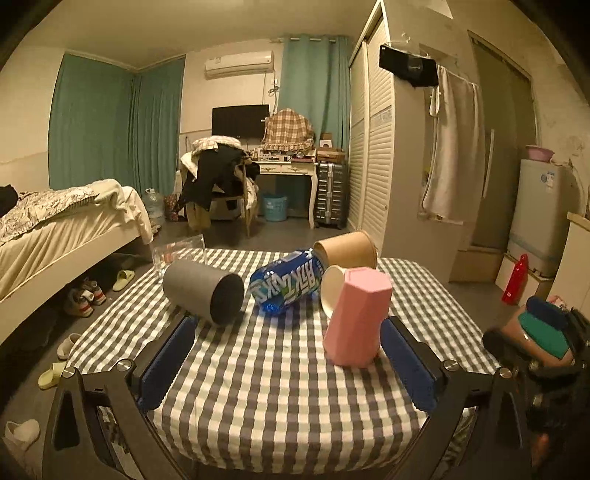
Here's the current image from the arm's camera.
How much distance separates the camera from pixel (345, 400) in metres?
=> Approximately 0.18 m
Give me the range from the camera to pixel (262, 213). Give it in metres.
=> Approximately 2.74 m
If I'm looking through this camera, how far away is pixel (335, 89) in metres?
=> Approximately 2.18 m
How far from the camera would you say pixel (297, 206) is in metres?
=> Approximately 2.72 m
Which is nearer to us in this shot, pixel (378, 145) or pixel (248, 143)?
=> Pixel (378, 145)
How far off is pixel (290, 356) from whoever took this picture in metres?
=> Approximately 0.23 m
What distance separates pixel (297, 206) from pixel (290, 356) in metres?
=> Approximately 2.58 m
